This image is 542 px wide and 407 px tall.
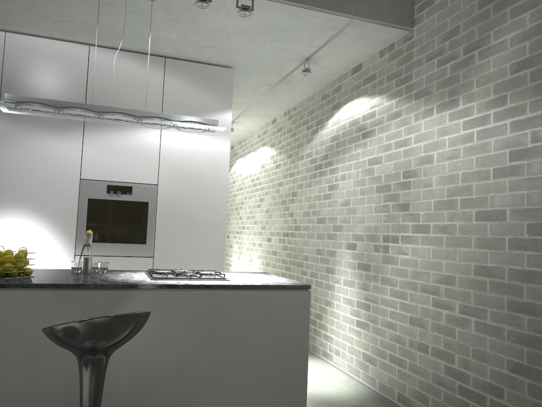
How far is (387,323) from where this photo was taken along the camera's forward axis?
390 cm

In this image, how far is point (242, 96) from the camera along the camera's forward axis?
5.91m

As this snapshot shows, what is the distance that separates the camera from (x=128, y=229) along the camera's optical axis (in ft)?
14.6

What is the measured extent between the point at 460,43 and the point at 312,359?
3330 mm

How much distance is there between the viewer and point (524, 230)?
267 centimetres

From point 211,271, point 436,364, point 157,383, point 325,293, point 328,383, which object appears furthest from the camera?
point 325,293

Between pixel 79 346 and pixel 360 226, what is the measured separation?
297 centimetres

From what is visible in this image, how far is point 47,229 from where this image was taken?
4.21 meters

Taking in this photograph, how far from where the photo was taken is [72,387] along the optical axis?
2.49 metres

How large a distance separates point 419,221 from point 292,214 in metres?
2.61

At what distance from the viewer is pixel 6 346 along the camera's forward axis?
2.40m

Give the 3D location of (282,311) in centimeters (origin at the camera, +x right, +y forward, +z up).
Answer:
(7, 290, -67)

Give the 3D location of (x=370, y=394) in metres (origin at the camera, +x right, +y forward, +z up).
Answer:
(0.82, 3.90, -1.59)

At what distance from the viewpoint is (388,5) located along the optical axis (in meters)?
3.74

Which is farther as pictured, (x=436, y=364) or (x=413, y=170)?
(x=413, y=170)

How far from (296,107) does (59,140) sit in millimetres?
3003

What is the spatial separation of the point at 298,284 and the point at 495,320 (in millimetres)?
1206

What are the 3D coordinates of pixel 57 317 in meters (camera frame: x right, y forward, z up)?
(-1.13, 2.48, -0.60)

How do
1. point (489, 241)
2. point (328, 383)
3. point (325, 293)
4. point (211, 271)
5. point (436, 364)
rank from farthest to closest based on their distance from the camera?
point (325, 293)
point (328, 383)
point (211, 271)
point (436, 364)
point (489, 241)

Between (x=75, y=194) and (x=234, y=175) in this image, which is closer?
(x=75, y=194)

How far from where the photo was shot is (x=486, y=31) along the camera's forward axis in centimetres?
304

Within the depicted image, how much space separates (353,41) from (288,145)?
2380 mm

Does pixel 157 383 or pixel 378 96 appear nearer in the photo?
pixel 157 383
